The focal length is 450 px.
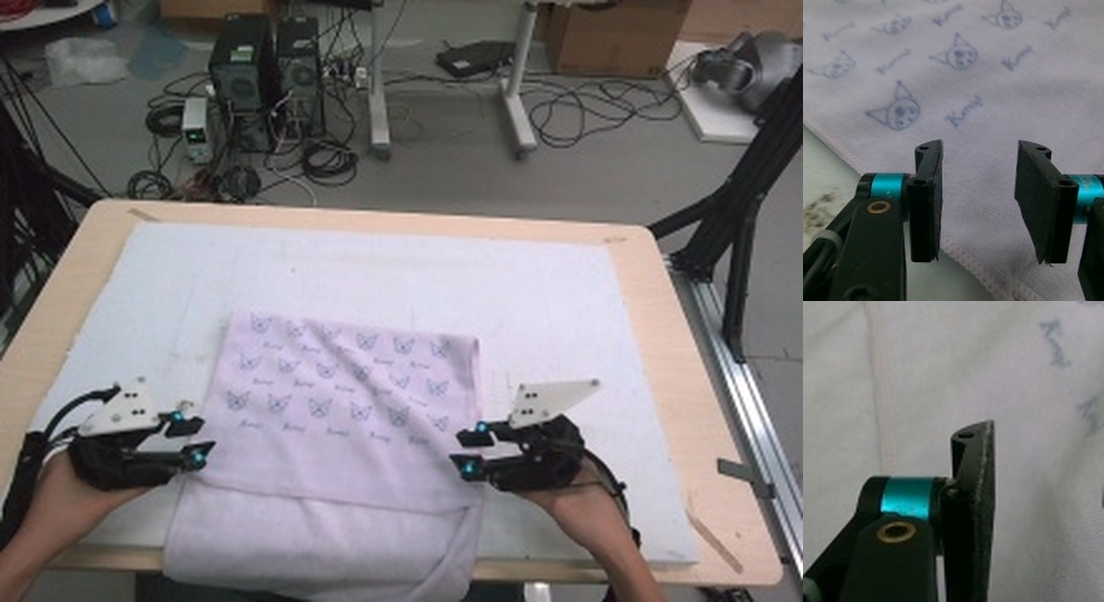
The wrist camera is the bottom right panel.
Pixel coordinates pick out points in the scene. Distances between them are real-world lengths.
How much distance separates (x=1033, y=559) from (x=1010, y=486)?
30 millimetres

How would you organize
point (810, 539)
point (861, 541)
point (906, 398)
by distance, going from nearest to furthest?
point (861, 541) → point (810, 539) → point (906, 398)

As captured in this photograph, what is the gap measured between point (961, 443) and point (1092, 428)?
0.092 m

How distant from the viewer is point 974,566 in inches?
3.07

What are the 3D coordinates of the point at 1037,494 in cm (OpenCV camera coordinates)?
(3.1, 1.6, 16.1)

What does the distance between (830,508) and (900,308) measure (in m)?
0.122

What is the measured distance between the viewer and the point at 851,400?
0.214 metres

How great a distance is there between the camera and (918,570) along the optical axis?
6.2 centimetres

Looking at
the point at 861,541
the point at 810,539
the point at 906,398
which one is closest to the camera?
the point at 861,541

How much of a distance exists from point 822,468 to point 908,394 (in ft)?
0.162

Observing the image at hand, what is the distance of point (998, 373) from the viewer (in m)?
0.201

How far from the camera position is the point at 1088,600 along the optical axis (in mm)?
135

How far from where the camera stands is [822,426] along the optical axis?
8.19 inches

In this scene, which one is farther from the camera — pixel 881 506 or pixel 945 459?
pixel 945 459

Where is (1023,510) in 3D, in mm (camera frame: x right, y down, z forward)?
(25, 21, 159)

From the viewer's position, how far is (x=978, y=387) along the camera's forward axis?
199mm

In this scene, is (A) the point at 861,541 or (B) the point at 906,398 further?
(B) the point at 906,398

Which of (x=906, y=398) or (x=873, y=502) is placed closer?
(x=873, y=502)

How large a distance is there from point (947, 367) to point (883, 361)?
34 mm

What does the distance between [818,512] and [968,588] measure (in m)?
0.116

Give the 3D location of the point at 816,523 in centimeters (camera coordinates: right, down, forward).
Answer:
(-5.2, 2.7, 17.8)

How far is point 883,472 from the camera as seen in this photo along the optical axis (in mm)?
184

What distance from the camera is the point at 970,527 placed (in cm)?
7.6
